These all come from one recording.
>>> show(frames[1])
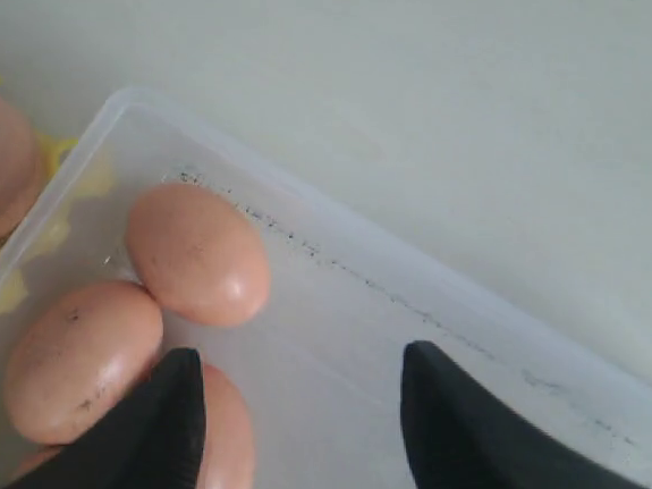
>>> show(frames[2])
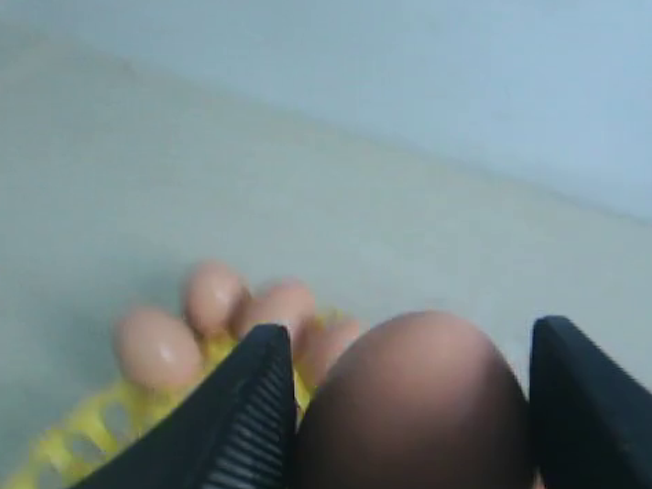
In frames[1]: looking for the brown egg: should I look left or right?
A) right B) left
B
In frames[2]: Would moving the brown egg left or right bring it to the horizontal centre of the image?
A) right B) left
A
